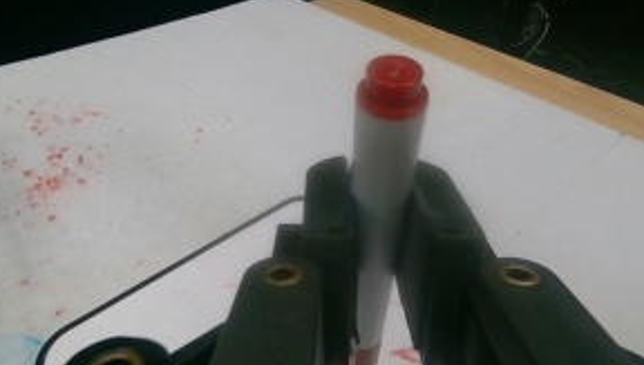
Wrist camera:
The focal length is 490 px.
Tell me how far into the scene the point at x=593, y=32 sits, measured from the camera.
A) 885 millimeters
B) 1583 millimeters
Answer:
B
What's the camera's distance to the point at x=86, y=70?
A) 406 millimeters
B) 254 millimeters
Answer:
A
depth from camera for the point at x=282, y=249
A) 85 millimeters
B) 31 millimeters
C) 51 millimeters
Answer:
A
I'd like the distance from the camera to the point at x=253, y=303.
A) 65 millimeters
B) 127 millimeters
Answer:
A
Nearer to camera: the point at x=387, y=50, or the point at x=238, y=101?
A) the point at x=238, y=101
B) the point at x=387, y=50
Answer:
A
